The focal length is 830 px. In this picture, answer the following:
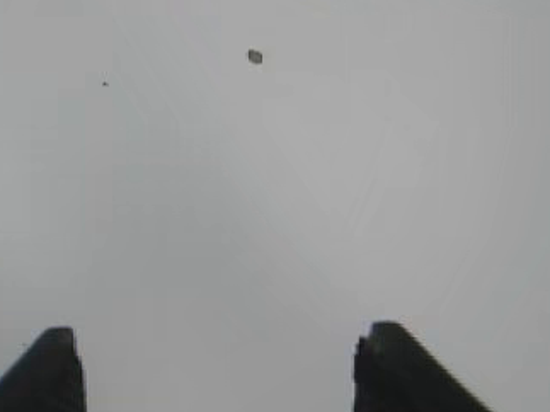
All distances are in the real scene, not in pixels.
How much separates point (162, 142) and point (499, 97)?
0.14 m

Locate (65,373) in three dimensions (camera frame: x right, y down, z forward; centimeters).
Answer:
(-2.5, 2.0, 9.8)

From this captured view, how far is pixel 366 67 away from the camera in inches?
13.29

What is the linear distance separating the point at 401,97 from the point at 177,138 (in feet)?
0.30

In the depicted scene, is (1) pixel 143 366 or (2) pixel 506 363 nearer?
(1) pixel 143 366

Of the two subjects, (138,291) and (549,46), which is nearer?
(138,291)

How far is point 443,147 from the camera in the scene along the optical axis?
13.49 inches

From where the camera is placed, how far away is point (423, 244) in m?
0.34

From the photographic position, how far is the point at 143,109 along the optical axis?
321 millimetres

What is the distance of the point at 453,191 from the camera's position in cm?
34.3

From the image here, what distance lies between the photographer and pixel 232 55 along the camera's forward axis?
0.33 m

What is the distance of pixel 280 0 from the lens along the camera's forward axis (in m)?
0.33

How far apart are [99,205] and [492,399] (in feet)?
0.57

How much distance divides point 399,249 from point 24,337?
0.15 m

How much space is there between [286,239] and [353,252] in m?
0.03

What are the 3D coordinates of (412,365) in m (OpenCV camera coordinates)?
(0.017, 0.019, 0.104)

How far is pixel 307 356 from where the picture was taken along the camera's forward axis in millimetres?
331

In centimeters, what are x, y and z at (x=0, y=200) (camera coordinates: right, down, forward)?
(-10.3, -0.2, 31.0)

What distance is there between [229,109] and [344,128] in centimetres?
4.7

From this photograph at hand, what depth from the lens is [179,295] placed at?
12.68 inches
